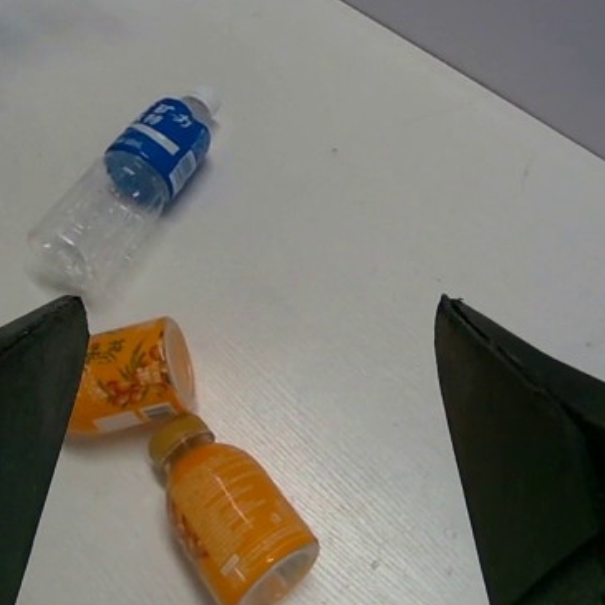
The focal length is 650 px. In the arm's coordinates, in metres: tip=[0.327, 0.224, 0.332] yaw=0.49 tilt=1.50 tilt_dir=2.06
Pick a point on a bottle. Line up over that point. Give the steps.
Bottle: pixel (247, 542)
Spot straight below the gripper: (246, 534)
Error right in the image ~ 0.001 m
Error up in the image ~ -0.005 m
Image right, in the arm's axes = (cos(yaw), sin(yaw)) = (cos(0.49), sin(0.49)) = (0.882, 0.471)
Image up, in the arm's axes = (-sin(yaw), cos(yaw)) = (-0.471, 0.882)
Move = error right * image right + error up * image up = 0.001 * (0.882, 0.471) + (-0.005) * (-0.471, 0.882) = (0.003, -0.004) m
Goal = tip + move = (0.327, 0.224) + (0.003, -0.004) = (0.330, 0.220) m
Distance to move = sqrt(0.003**2 + (-0.004)**2) = 0.005 m
Lined up already (within 0.02 m)? 0.005 < 0.02, so yes
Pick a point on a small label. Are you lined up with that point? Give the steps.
Small label: pixel (166, 136)
Spot straight below the gripper: (246, 534)
Error right in the image ~ -0.076 m
Error up in the image ~ 0.287 m
Image right, in the arm's axes = (cos(yaw), sin(yaw)) = (cos(0.49), sin(0.49)) = (0.882, 0.471)
Image up, in the arm's axes = (-sin(yaw), cos(yaw)) = (-0.471, 0.882)
Move = error right * image right + error up * image up = -0.076 * (0.882, 0.471) + 0.287 * (-0.471, 0.882) = (-0.202, 0.217) m
Goal = tip + move = (0.327, 0.224) + (-0.202, 0.217) = (0.125, 0.441) m
Distance to move = sqrt((-0.202)**2 + 0.217**2) = 0.296 m
Lined up (within 0.02 m)? 0.296 >= 0.02, so no
